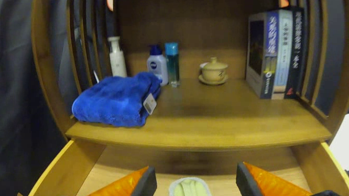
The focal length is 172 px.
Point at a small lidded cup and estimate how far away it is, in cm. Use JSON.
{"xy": [213, 70], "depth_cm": 49.1}
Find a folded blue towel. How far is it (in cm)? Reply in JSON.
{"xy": [116, 100], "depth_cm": 30.9}
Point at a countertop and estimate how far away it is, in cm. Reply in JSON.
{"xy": [221, 125], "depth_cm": 32.0}
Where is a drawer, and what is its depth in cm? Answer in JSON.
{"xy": [64, 174], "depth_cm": 23.7}
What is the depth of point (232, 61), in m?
0.57
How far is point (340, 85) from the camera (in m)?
0.23
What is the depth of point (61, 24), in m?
0.72
